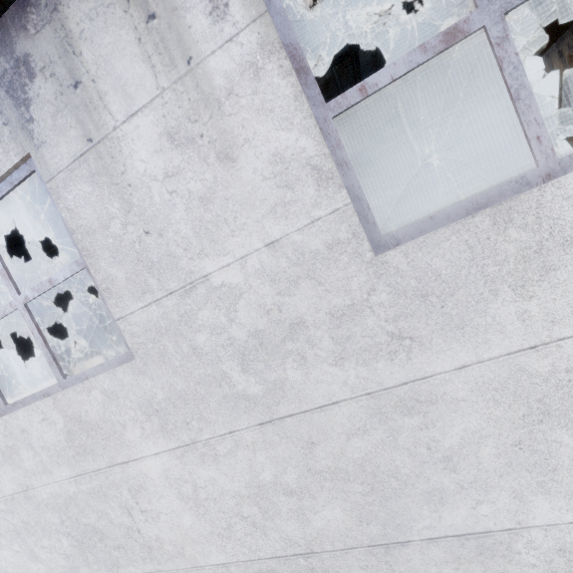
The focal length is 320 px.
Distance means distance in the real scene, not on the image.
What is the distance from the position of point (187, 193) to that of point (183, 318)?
1052mm

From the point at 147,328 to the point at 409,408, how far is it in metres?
2.34

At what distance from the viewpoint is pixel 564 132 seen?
11.0m

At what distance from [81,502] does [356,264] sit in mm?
4189

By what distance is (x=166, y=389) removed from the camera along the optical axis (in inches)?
120

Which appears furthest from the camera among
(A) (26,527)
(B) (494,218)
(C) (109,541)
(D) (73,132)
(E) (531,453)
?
(A) (26,527)

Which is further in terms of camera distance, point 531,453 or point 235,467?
point 235,467

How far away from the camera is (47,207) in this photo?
6.82 metres

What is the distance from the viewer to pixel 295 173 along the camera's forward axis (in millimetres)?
2291

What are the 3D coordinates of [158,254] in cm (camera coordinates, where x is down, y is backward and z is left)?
(-27, -277, 108)

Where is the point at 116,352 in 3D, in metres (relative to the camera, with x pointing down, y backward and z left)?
(2.16, -10.69, 5.58)

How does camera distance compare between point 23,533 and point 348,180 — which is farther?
point 23,533

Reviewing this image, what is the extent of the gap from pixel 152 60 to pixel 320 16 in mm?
3682

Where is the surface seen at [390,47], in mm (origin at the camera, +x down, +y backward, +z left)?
(-5390, -7152, -2344)

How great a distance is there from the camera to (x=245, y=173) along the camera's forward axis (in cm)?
240

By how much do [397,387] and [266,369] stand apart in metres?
1.05

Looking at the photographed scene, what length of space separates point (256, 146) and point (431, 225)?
4.47 ft

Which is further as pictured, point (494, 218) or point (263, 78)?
point (263, 78)

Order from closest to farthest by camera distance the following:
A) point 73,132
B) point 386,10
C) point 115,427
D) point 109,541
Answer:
point 73,132, point 115,427, point 109,541, point 386,10

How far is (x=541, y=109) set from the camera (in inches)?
464

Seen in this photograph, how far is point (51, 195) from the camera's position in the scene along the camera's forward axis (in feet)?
10.1

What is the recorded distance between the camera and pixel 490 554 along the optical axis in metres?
2.40

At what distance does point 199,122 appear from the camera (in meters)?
2.43
